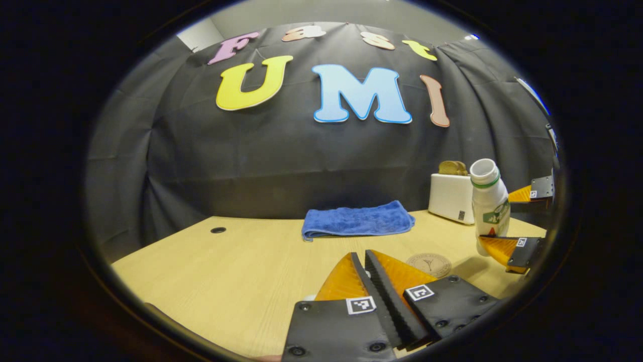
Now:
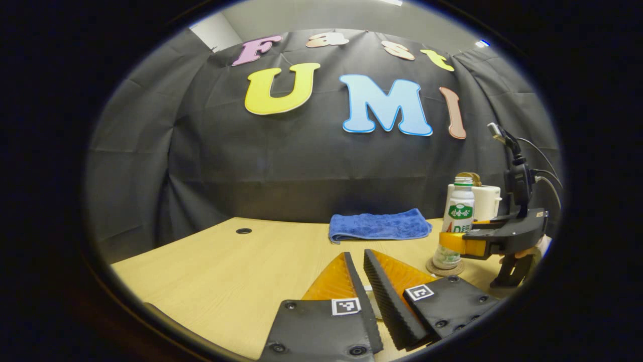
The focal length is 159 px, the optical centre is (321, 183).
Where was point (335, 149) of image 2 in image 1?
[306, 141]
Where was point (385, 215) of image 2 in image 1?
[363, 208]
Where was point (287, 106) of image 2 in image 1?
[257, 100]
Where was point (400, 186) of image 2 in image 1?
[378, 177]
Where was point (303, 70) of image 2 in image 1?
[275, 63]
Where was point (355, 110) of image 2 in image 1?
[327, 99]
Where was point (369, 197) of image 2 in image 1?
[346, 190]
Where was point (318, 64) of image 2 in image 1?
[291, 56]
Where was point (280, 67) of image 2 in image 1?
[253, 62]
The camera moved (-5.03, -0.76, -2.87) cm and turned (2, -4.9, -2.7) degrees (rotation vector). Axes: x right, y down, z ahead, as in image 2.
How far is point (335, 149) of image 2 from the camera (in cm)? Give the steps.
Same point in image 1: (306, 141)
Lens distortion: too large to triangulate
Depth by eye ≈ 59.4 cm
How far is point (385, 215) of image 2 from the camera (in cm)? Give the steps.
Same point in image 1: (363, 208)
Lens distortion: too large to triangulate
Depth by eye ≈ 59.2 cm
